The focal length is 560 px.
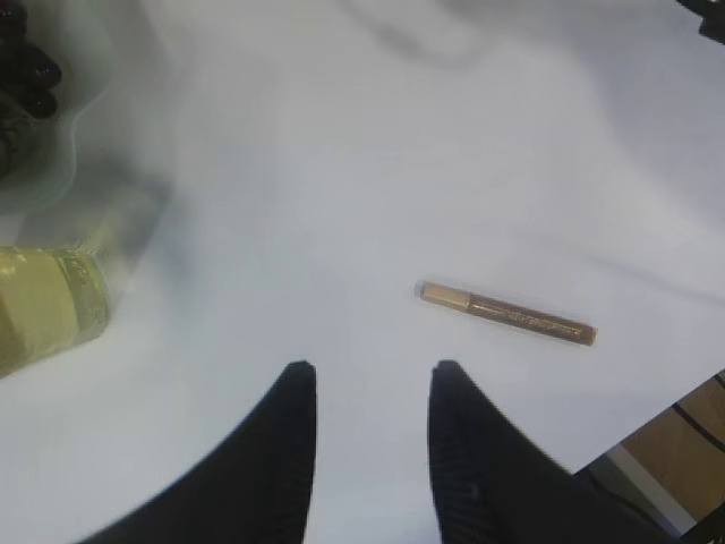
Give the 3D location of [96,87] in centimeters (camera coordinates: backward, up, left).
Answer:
(-34.5, 10.2, 16.4)

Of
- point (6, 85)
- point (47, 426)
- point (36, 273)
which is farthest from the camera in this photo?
point (47, 426)

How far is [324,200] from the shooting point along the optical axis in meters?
0.38

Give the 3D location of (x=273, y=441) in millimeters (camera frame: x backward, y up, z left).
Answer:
(-85, -29, 14)

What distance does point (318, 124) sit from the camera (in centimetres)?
38.0

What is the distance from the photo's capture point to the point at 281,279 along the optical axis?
0.37 metres

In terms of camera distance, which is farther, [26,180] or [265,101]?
[265,101]

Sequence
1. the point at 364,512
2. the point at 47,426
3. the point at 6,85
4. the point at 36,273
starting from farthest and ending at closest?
the point at 364,512, the point at 47,426, the point at 6,85, the point at 36,273

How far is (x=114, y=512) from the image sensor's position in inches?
14.11

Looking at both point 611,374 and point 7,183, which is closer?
point 7,183

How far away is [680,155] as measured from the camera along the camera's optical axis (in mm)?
417

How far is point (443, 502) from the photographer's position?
0.340ft

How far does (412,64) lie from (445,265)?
5.61 inches

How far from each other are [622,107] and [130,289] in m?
0.37

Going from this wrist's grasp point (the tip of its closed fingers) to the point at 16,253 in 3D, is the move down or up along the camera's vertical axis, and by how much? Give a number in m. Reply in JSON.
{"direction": "up", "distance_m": 0.032}

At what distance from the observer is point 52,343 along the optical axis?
0.27m

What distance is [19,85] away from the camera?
0.33 meters

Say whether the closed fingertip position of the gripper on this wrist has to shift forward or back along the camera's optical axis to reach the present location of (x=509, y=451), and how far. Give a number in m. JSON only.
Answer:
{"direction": "back", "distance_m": 0.038}

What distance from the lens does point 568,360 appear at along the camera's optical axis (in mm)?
402

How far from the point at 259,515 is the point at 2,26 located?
0.36 m

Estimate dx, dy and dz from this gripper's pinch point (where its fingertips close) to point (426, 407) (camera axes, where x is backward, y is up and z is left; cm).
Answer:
(-26.7, -7.5, -4.1)

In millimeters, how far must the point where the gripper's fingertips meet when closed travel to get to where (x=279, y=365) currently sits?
263

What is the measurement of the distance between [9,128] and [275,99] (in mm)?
159

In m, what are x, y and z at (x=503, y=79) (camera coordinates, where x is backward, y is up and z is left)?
(-0.399, 0.124, -0.100)

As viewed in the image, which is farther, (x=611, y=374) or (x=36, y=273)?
(x=611, y=374)

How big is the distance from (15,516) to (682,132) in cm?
52.5

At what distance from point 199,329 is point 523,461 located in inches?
12.43
